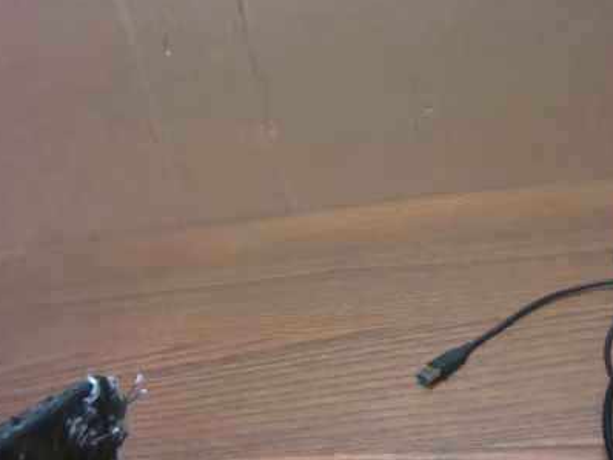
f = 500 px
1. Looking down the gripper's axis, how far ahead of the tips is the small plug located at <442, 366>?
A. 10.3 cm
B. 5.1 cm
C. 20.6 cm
C
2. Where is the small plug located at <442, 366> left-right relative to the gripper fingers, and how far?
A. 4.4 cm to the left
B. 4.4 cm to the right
B
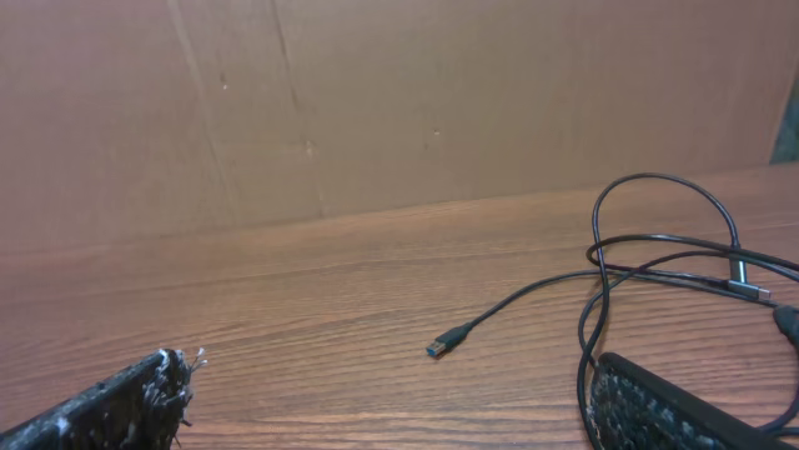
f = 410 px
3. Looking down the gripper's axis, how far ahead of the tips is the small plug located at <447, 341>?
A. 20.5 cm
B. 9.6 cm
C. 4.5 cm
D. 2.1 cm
A
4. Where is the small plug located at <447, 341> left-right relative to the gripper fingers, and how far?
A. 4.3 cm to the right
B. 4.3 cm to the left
A
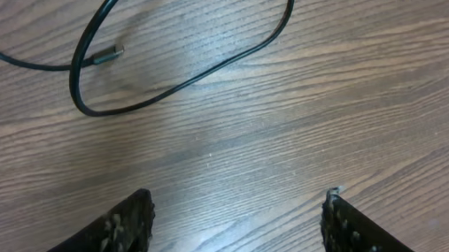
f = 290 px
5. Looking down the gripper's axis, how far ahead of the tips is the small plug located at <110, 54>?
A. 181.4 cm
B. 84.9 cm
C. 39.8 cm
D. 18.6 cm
D
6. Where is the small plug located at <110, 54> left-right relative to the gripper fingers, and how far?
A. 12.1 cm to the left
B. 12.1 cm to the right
A
